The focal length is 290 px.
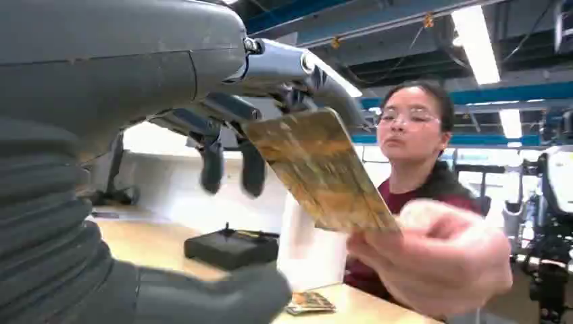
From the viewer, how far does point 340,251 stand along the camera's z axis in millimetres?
599

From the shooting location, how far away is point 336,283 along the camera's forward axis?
60.0 centimetres

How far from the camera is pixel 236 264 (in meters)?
0.575
